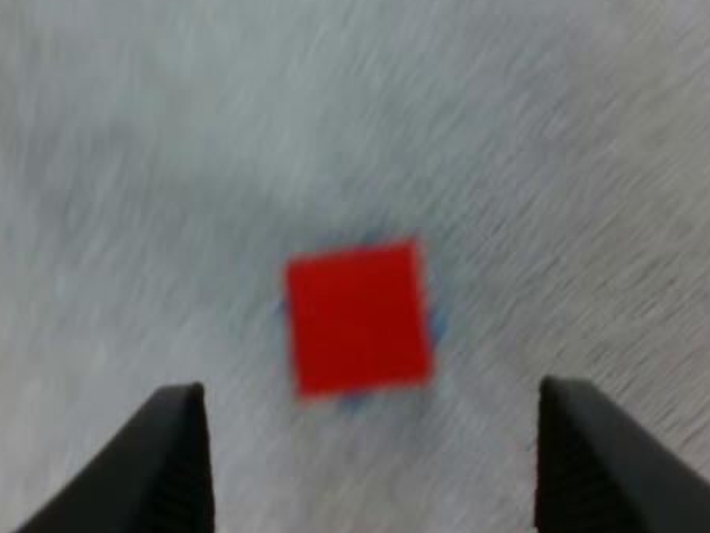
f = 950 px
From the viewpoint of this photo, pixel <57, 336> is 32.5 cm away.
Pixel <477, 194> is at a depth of 32.0 cm.
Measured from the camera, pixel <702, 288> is 31.8 cm away.
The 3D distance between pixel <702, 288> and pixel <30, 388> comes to 22.8 cm.
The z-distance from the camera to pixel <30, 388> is 32.5 cm.
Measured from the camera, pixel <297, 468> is 32.2 cm away.
